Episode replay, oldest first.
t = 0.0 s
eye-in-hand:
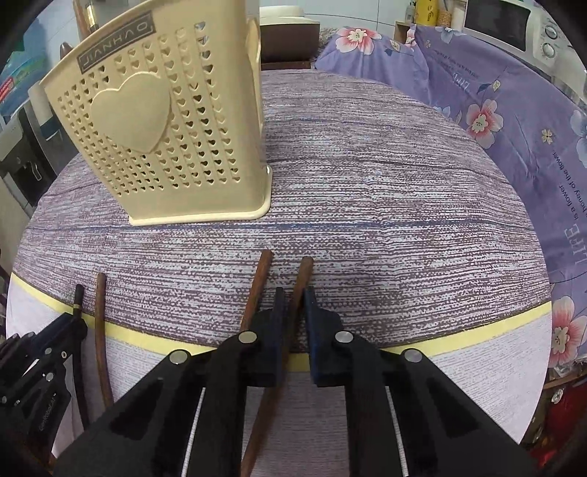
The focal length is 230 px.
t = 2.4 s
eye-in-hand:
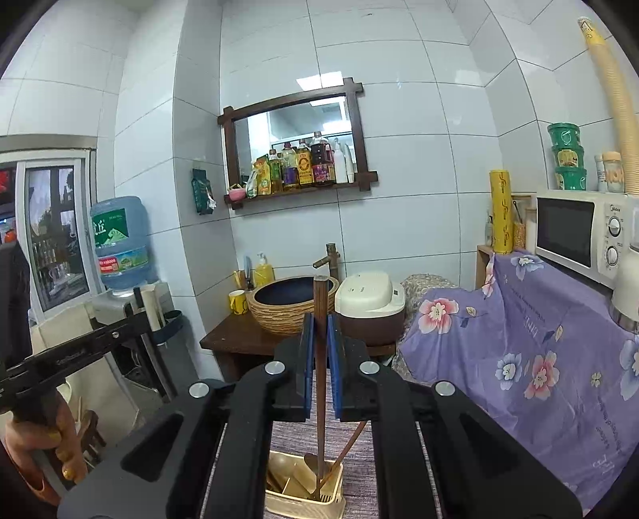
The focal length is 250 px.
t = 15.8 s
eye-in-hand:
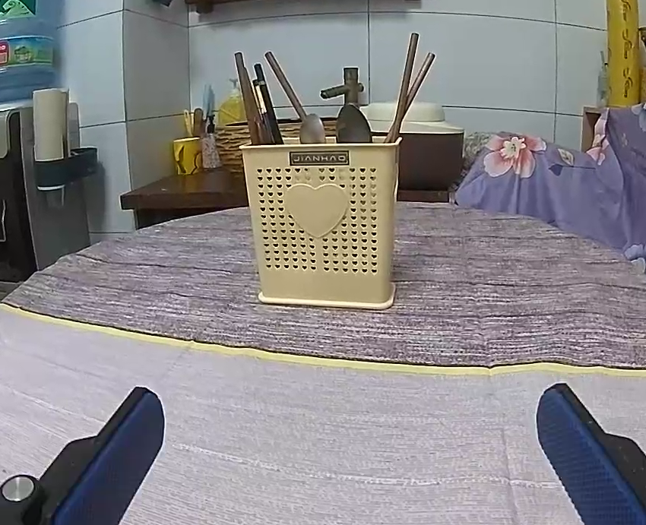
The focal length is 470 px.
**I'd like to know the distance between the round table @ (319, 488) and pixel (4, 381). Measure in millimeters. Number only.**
282

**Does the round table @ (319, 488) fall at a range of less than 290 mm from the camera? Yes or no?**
yes

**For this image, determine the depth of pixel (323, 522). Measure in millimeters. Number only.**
205

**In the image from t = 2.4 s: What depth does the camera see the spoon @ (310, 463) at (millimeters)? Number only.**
251

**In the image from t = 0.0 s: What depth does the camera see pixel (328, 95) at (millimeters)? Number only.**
296

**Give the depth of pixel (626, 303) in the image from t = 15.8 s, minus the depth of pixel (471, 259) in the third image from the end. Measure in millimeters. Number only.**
264

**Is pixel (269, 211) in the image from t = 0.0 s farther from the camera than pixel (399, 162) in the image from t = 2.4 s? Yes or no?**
no

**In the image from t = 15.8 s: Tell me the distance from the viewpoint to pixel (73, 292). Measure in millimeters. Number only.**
496

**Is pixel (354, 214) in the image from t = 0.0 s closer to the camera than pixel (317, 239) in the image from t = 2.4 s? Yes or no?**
yes

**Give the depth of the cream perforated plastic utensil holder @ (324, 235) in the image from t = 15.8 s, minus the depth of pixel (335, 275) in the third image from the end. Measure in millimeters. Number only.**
286

